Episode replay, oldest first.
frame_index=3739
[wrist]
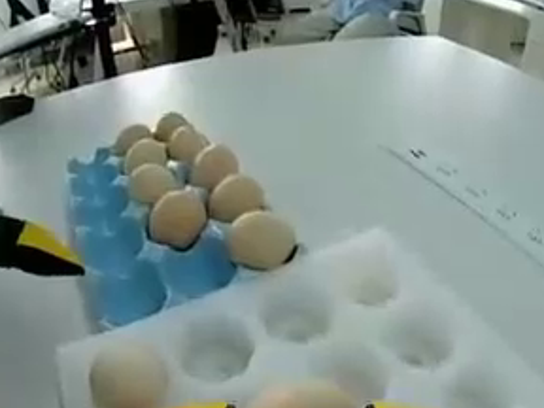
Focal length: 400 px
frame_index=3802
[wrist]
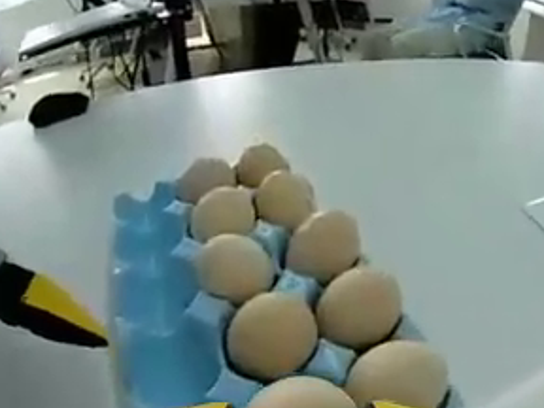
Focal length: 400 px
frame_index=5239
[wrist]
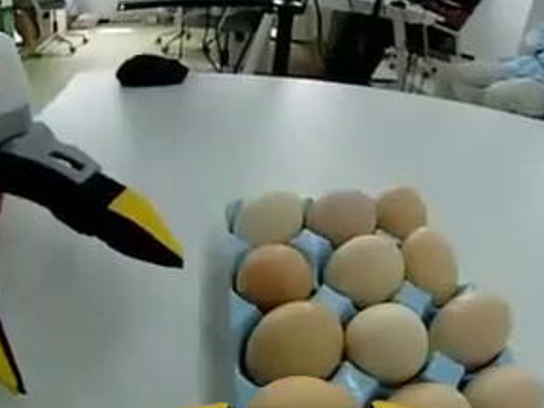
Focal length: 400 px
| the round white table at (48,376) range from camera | 179 millimetres |
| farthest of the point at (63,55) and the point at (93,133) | the point at (63,55) |
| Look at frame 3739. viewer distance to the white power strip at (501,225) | 339 millimetres |
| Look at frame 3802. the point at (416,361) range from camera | 150 millimetres |
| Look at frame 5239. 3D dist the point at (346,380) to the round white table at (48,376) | 159 millimetres |
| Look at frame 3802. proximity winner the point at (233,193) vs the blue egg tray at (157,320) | the blue egg tray at (157,320) |
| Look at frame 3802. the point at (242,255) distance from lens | 206 millimetres |
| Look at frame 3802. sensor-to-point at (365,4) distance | 2292 millimetres |
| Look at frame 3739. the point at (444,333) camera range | 212 millimetres |
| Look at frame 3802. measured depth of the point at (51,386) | 197 millimetres |
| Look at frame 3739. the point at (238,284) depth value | 245 millimetres |
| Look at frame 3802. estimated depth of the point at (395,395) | 143 millimetres |
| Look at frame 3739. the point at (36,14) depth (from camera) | 1938 millimetres |
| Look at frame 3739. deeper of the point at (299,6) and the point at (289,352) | the point at (299,6) |
